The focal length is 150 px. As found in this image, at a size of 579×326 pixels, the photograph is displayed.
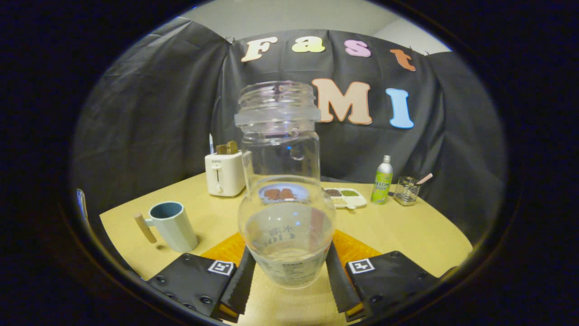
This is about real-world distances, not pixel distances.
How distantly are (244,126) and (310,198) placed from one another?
5.6 cm

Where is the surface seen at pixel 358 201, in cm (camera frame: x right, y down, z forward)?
(22.3, 12.8, 46.5)

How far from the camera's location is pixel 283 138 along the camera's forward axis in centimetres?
6.7

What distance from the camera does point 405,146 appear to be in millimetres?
662

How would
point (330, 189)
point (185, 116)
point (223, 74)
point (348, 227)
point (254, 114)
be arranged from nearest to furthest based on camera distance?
point (254, 114)
point (348, 227)
point (330, 189)
point (185, 116)
point (223, 74)

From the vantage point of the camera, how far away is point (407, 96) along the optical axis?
1.994 ft

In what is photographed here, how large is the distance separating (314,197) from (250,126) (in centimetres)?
5.5

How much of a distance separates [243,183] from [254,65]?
1039mm

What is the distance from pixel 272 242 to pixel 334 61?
1.102 m

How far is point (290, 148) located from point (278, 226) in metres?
0.048

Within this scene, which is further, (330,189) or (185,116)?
(185,116)

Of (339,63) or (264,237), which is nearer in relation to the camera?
(264,237)

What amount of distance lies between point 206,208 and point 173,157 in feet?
1.732

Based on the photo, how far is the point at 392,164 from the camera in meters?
0.707

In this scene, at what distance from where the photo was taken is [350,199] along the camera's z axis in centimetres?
47.9

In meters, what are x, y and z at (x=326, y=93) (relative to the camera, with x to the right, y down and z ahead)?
(0.192, -0.510, 0.763)

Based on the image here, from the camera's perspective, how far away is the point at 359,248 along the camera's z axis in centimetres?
8.9

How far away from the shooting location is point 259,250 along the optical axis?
0.076m

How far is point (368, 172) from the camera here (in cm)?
78.8

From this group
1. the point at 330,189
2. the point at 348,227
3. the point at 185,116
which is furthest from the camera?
the point at 185,116

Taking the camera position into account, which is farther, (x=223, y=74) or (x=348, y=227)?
(x=223, y=74)

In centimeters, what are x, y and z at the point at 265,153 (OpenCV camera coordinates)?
(-1.4, -0.8, 6.9)

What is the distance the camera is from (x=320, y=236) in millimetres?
79
